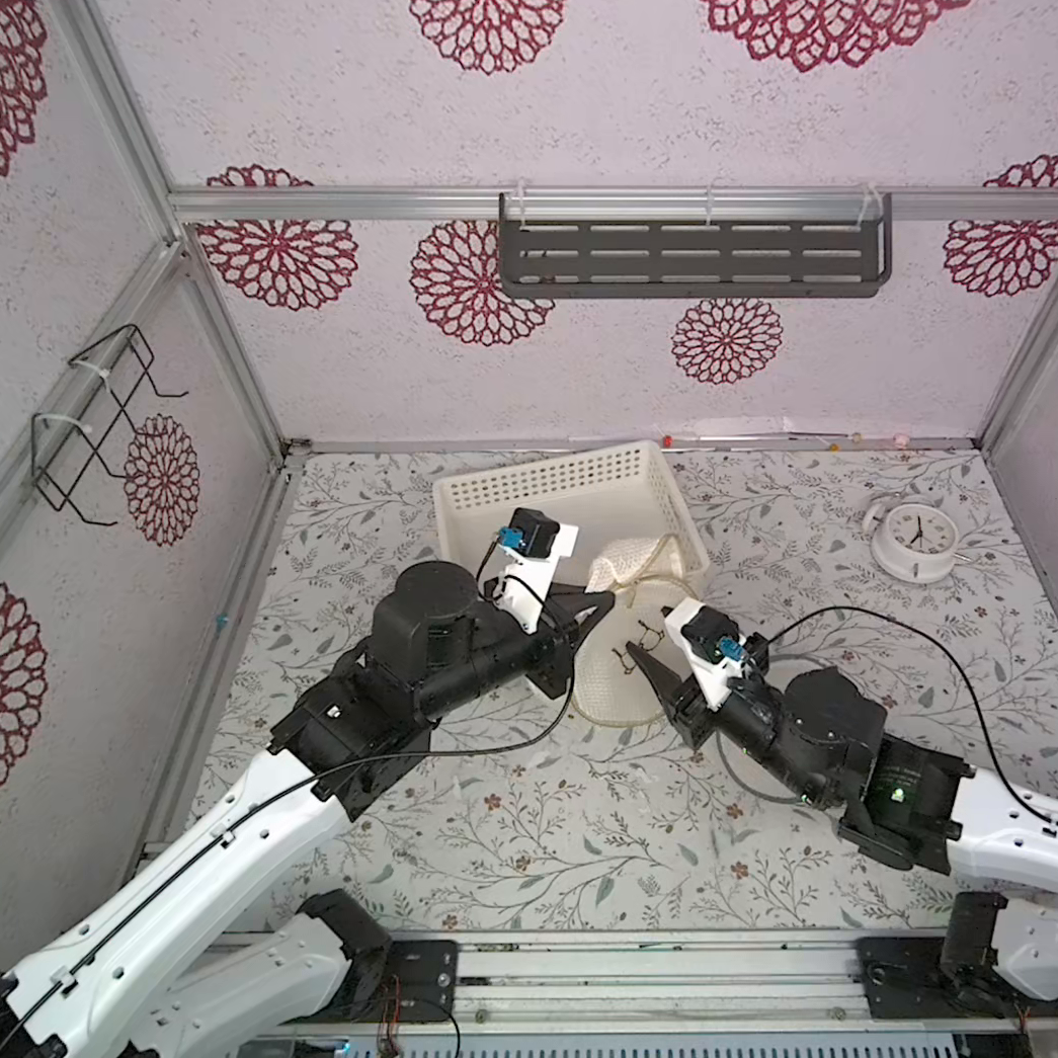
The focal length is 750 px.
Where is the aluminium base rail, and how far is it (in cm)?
(765, 983), 76.4 cm
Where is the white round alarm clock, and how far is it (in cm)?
(913, 543), 105.9 cm
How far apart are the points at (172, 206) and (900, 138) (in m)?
0.897
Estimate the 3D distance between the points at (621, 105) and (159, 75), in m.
0.519
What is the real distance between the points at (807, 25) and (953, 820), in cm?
80.2
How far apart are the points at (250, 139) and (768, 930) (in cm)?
107.4
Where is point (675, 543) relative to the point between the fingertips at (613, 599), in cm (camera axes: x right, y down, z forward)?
6.2, -4.9, 5.1
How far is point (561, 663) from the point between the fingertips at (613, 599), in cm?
10.8
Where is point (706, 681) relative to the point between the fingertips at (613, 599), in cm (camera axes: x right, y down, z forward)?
7.2, 5.5, -8.6
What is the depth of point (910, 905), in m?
0.805
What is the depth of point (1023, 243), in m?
1.033
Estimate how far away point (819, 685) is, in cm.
53.3
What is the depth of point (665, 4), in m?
0.803
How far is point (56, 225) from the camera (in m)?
0.774
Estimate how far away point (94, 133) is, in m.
0.843
